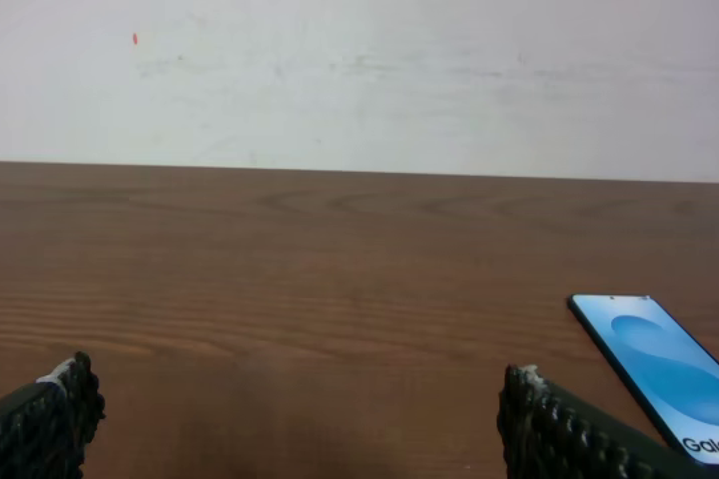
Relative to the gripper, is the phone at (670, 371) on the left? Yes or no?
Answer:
no
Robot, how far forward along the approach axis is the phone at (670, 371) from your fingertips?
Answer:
Counting only the direction the gripper points, the phone at (670, 371) is ahead of the jaw tips by 6.5 inches.
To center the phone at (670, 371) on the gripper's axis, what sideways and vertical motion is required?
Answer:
The alignment correction needed for the phone at (670, 371) in gripper coordinates is 10.4 inches to the right and 5.8 inches down.
